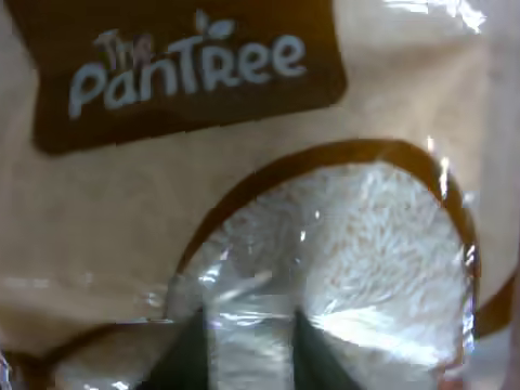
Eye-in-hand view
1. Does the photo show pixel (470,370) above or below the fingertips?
Below.
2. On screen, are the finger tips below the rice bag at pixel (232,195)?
Yes.
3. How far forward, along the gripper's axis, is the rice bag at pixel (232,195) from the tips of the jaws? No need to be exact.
About 0.02 m.
